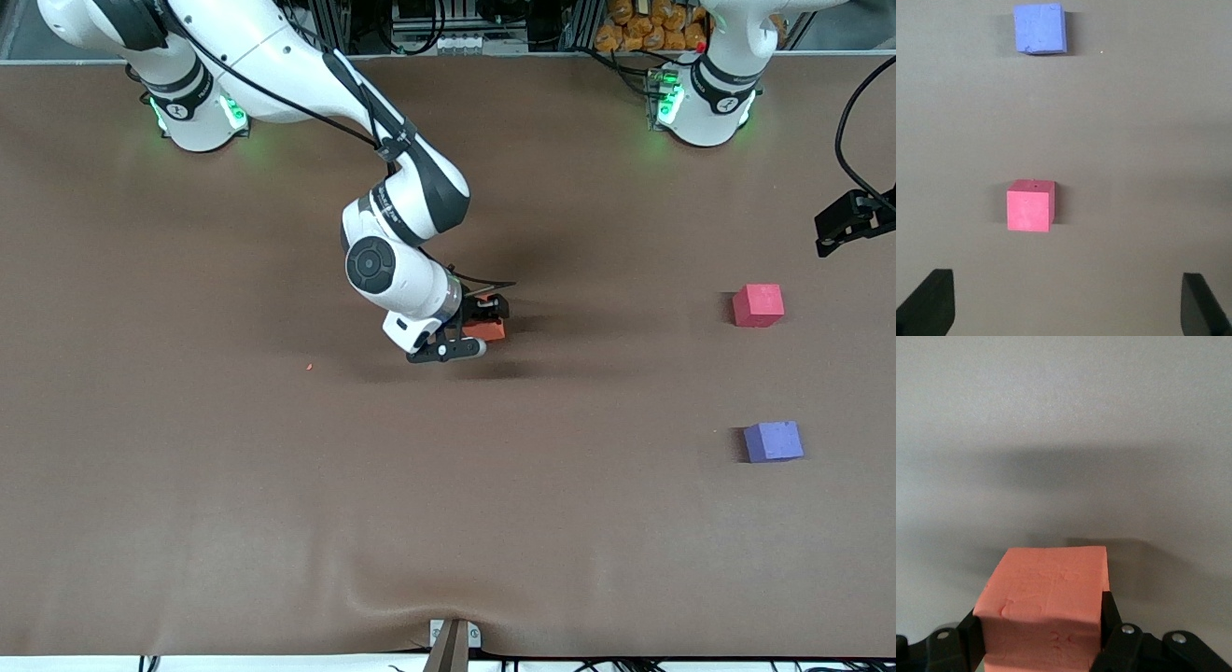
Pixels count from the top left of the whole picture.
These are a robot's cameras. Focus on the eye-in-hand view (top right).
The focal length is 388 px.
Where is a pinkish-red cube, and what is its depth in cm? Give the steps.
Location: (1030, 205)
Edges: (1030, 180), (1030, 231)
Apparent size = 231 - 180 = 51 px
Real size ~ 7.7 cm
Depth = focal length * real size / apparent size = 388 * 7.7 / 51 = 58.6 cm
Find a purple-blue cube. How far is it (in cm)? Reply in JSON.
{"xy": [1041, 27], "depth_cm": 50.1}
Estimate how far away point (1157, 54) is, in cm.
55.9
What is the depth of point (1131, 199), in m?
0.60
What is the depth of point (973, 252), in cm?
62.6
